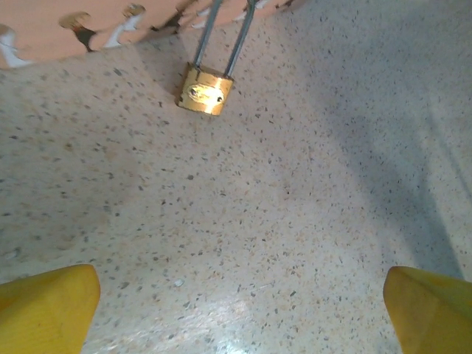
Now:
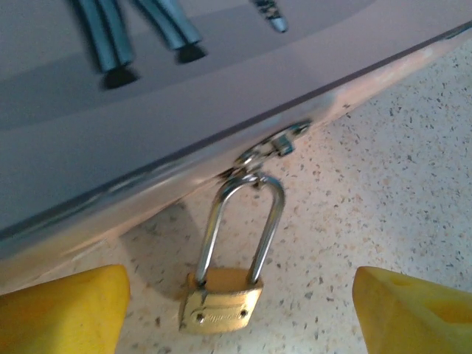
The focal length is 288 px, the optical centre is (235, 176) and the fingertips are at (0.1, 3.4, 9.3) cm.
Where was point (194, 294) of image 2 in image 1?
[192, 70]
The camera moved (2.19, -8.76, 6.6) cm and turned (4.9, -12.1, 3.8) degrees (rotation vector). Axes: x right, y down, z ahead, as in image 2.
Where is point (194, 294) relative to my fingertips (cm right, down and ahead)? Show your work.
Match in image 1: (192, 70)
Lens distortion: small
With the camera's turn undone = (192, 70) rotated by (-4.9, 12.1, -3.8) degrees = (248, 99)
Parallax in y = 99 − 294 = -195 px
Pixels from centre = 99 − 176 = -77 px
Depth = (focal length × move down − pixels from centre × move ahead) / parallax = (288 × (-8.76) − (-77) × 6.6) / (-195) = (-2522.88 − (-508.2)) / (-195) = -2014.68 / (-195) = 10.3 cm
Right of the camera = (x − centre x) × depth / focal length = (194 − 235) × 10.3 / 288 = -1.5 cm
Down from the camera = (y − centre y) × depth / focal length = (294 − 176) × 10.3 / 288 = 4.2 cm
From the fingertips = (right, down, depth) − fingertips = (-1.5, 4.2, 10.3) − (0.1, 3.4, 9.3) = (-1.6, 0.8, 1.0) cm
Between the fingers? maybe
